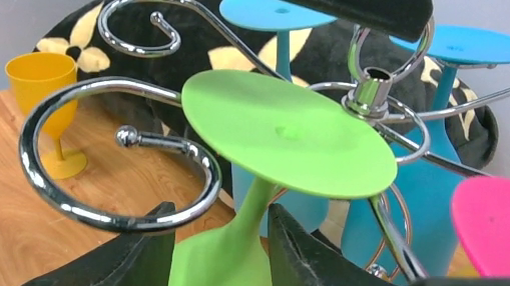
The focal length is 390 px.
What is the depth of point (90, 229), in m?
0.510
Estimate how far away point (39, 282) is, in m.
0.077
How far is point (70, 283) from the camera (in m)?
0.075
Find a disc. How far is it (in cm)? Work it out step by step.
Position in the image: (286, 133)
Edge pixels: (182, 94), (395, 176)
Size in the image = √((395 − 182)² + (176 − 94)²) = 228 px
Physical size ≈ 7.0 cm
Depth = focal length × physical size / size in the image = 390 × 7.0 / 228 = 12.0 cm
